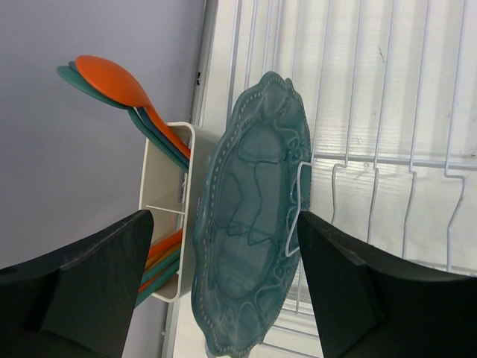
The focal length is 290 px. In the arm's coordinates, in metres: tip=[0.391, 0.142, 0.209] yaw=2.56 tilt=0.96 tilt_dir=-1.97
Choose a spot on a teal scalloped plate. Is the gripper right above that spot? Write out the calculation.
Teal scalloped plate: at (244, 274)
Where the gripper would land: (251, 211)
Error right in the image ~ -0.005 m
Error up in the image ~ -0.047 m
Image right, in the arm's axes = (cos(yaw), sin(yaw)) = (cos(2.56), sin(2.56)) = (-0.836, 0.549)
Image up, in the arm's axes = (-sin(yaw), cos(yaw)) = (-0.549, -0.836)
Move = error right * image right + error up * image up = -0.005 * (-0.836, 0.549) + (-0.047) * (-0.549, -0.836) = (0.030, 0.037) m
Goal = tip + move = (0.391, 0.142) + (0.030, 0.037) = (0.421, 0.179) m
Distance to move = sqrt(0.030**2 + 0.037**2) = 0.048 m
Lined up (within 0.02 m)? 0.048 >= 0.02, so no
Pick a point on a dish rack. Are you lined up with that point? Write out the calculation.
Dish rack: at (171, 192)
Where the gripper would land: (251, 211)
Error right in the image ~ -0.069 m
Error up in the image ~ 0.014 m
Image right, in the arm's axes = (cos(yaw), sin(yaw)) = (cos(2.56), sin(2.56)) = (-0.836, 0.549)
Image up, in the arm's axes = (-sin(yaw), cos(yaw)) = (-0.549, -0.836)
Move = error right * image right + error up * image up = -0.069 * (-0.836, 0.549) + 0.014 * (-0.549, -0.836) = (0.050, -0.050) m
Goal = tip + move = (0.391, 0.142) + (0.050, -0.050) = (0.441, 0.092) m
Distance to move = sqrt(0.050**2 + (-0.050)**2) = 0.071 m
Lined up (within 0.02 m)? 0.071 >= 0.02, so no
